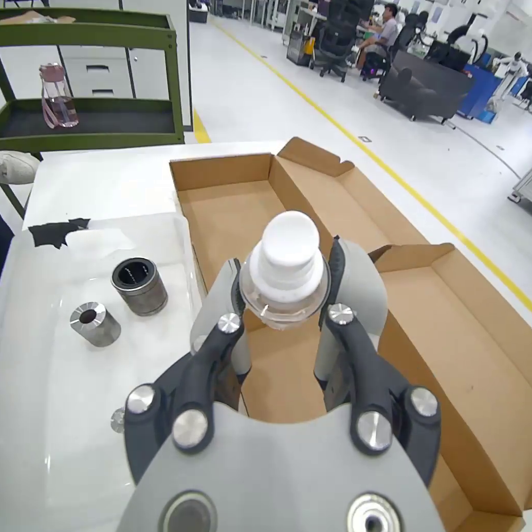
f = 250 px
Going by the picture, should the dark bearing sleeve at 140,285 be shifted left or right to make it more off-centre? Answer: left
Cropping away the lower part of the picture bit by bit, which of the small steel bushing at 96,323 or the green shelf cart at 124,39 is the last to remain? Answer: the green shelf cart
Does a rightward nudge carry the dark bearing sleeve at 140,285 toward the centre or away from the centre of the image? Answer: toward the centre
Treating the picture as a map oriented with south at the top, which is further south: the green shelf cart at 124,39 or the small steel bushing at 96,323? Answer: the green shelf cart
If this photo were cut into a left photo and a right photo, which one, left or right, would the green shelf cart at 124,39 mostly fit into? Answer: left
